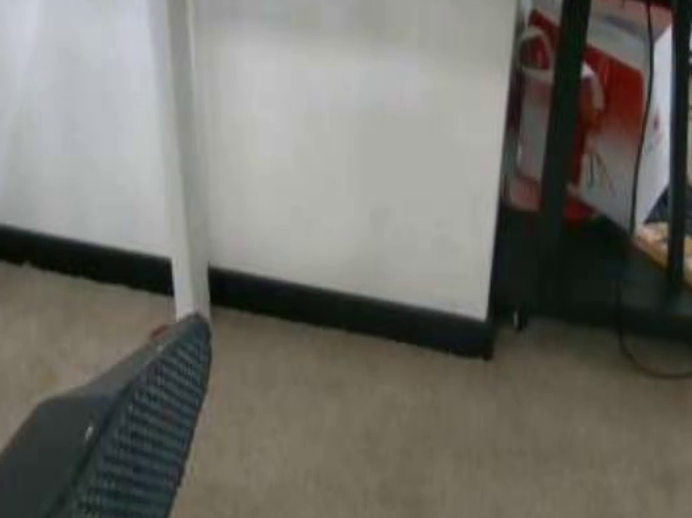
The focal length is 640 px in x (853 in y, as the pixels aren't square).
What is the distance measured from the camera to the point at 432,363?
3.119 feet

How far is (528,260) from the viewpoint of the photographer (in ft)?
3.437

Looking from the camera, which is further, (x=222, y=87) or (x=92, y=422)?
(x=222, y=87)

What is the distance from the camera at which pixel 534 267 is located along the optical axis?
3.391 feet

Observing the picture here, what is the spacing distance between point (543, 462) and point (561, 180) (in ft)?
1.132

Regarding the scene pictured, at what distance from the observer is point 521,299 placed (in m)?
0.985

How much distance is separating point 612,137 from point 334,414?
56.7cm

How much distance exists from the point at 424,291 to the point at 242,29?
38.2 centimetres

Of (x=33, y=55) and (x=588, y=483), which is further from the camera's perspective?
(x=33, y=55)

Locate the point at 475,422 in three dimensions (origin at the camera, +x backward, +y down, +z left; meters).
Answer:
(-0.855, 0.167, -0.177)

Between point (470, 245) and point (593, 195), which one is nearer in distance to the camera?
point (470, 245)

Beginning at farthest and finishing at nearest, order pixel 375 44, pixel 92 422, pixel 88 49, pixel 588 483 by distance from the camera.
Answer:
pixel 88 49 → pixel 375 44 → pixel 588 483 → pixel 92 422

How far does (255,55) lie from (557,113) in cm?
44.5

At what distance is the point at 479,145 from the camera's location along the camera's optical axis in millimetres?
875

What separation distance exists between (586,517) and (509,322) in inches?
13.67

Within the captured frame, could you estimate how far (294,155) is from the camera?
947 millimetres

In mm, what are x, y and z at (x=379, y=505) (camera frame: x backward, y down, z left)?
(-741, 214, -42)

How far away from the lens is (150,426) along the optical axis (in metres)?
0.097

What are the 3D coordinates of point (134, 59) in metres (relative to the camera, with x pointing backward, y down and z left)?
(-0.957, -0.213, 0.297)

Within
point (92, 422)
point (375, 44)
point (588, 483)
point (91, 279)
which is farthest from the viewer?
point (91, 279)

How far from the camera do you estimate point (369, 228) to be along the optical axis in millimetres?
955

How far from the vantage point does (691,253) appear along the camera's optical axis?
1.030m

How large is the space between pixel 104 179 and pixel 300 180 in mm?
312
